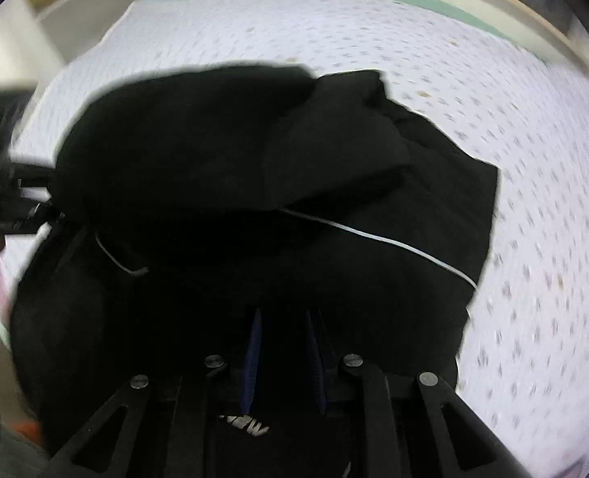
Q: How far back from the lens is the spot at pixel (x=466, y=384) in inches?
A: 5.6
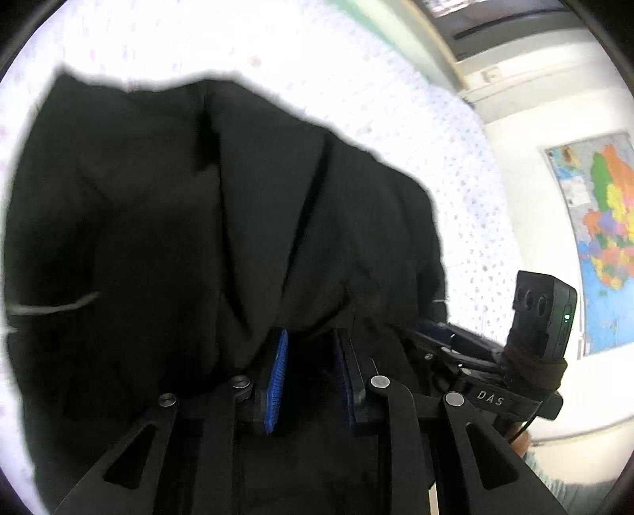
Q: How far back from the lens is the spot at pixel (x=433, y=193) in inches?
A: 19.4
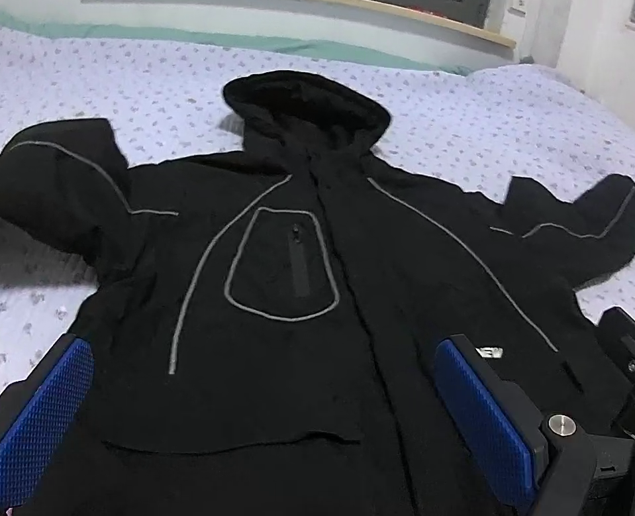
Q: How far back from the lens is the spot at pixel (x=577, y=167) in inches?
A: 30.3
